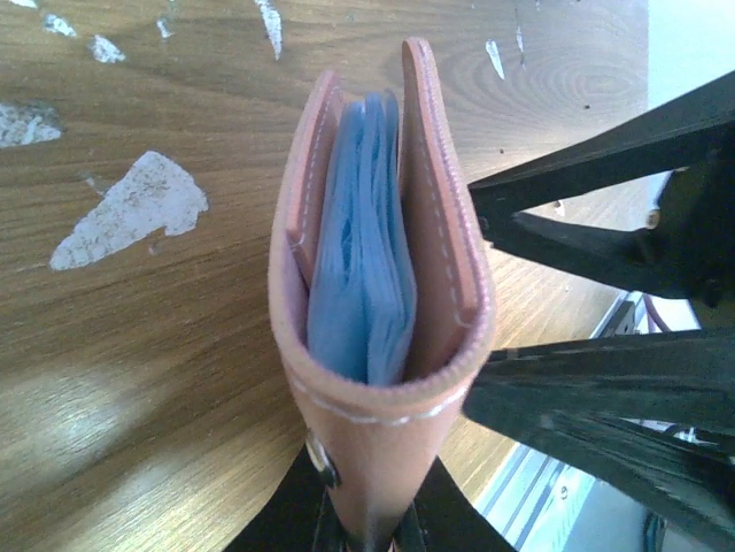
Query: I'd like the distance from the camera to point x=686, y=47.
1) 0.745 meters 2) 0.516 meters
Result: 2
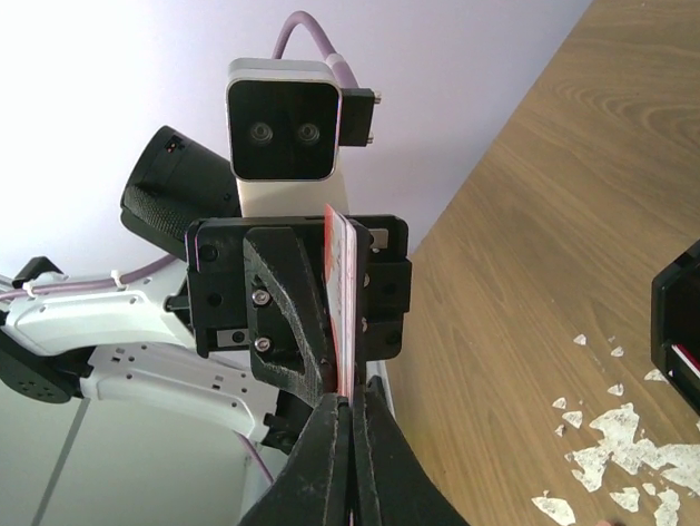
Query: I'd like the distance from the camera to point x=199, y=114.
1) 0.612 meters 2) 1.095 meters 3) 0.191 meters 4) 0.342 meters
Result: 1
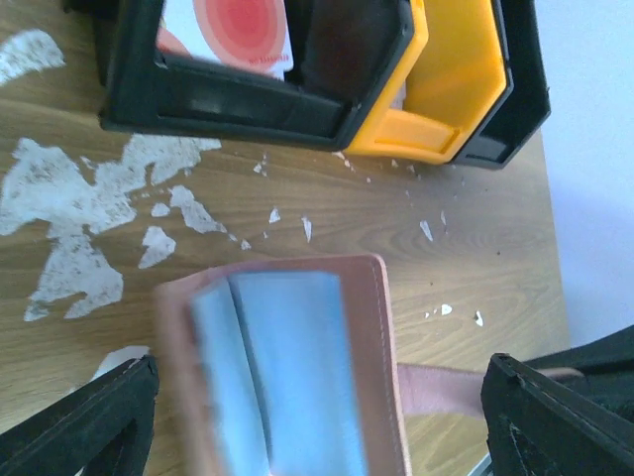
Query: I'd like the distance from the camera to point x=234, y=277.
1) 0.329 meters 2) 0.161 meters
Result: 2
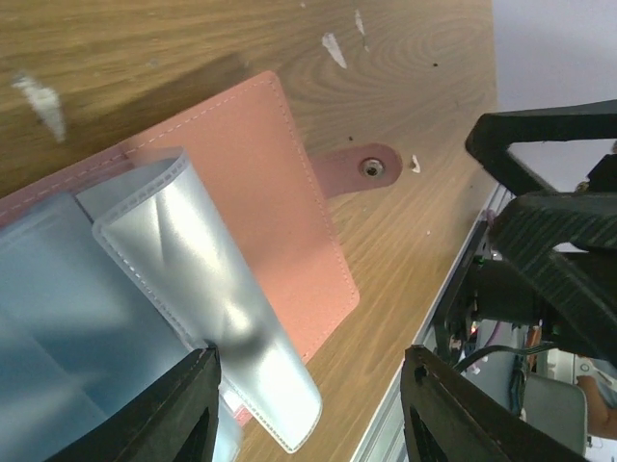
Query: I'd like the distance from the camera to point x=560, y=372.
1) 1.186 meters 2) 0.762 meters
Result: 1
